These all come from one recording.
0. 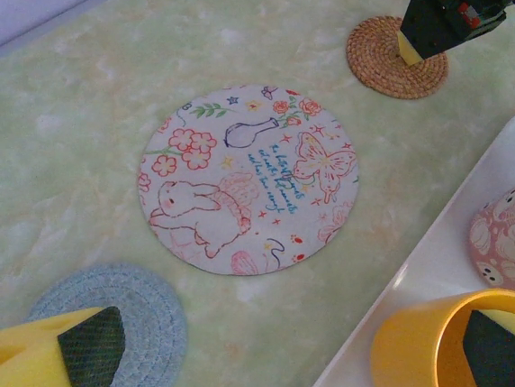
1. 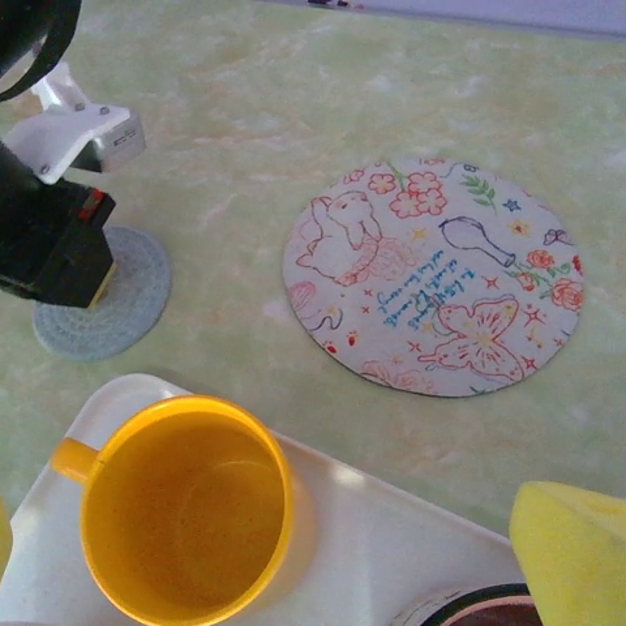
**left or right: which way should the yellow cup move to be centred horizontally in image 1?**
Right.

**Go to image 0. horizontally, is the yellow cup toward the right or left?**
Right.

